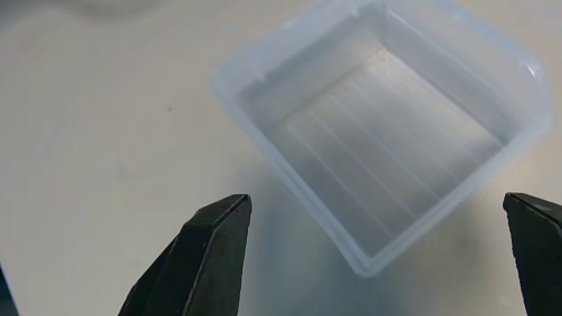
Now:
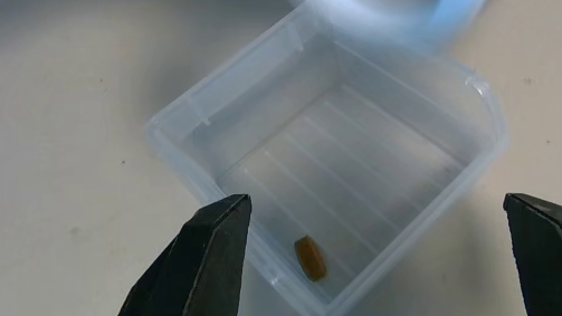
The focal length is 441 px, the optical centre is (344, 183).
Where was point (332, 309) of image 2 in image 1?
[374, 263]
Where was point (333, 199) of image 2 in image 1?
[375, 163]
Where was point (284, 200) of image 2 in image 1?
[328, 160]
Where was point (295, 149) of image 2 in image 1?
[339, 111]
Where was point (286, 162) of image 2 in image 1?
[330, 123]
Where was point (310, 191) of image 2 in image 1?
[353, 154]
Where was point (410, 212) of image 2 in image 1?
[449, 182]
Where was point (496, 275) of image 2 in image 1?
hidden
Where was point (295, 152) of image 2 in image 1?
[339, 114]
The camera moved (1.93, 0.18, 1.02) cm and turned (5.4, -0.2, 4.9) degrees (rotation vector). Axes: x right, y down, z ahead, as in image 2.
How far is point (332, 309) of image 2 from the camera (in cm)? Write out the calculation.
In image 1: (374, 263)
Lens distortion: small
Corrected for the turn = (374, 263) rotated by (-5.4, 0.2, -4.9) degrees = (385, 304)
Shift in x = 385 − 332 = 53 px
Pixels from centre = 385 − 344 = 41 px
Depth = (focal length × move right − pixels from centre × move ahead) ÷ shift = (441 × 1.93 − 41 × 1.02) ÷ 53 = (851.13 − 41.82) ÷ 53 = 809.31 ÷ 53 = 15.3 cm
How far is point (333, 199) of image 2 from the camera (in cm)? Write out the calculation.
In image 1: (375, 163)
Lens distortion: small
Corrected for the turn = (375, 163) rotated by (-5.4, 0.2, -4.9) degrees = (376, 202)
Shift in x = 376 − 333 = 43 px
Pixels from centre = 376 − 344 = 32 px
Depth = (focal length × move right − pixels from centre × move ahead) ÷ shift = (441 × 1.93 − 32 × 1.02) ÷ 43 = (851.13 − 32.64) ÷ 43 = 818.49 ÷ 43 = 19.0 cm
